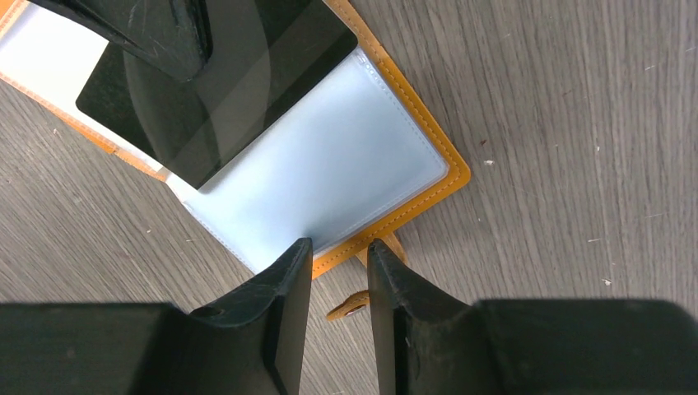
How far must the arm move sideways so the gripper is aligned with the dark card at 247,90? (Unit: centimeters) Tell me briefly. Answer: 3.0 cm to the left.
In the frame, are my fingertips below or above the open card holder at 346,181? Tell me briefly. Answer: The fingertips appear below the open card holder at 346,181 in the frame.
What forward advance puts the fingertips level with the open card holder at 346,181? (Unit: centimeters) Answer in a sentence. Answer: That'd be 1.0 cm.
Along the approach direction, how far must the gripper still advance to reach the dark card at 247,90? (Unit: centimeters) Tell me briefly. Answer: 2.3 cm along the approach axis.
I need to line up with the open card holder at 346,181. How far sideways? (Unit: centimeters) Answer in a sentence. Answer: That's 0.4 cm to the right.
